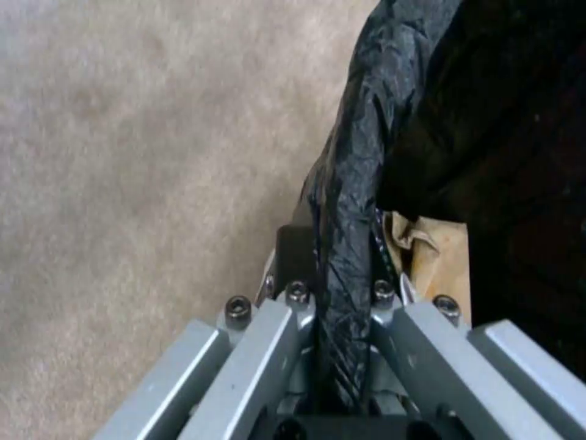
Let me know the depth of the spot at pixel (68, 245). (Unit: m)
0.291 m
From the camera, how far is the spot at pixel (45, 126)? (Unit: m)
0.303 m
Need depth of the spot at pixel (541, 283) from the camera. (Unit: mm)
221 mm
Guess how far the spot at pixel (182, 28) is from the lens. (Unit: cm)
37.6 cm
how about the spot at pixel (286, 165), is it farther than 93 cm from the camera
no
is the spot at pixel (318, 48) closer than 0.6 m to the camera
yes
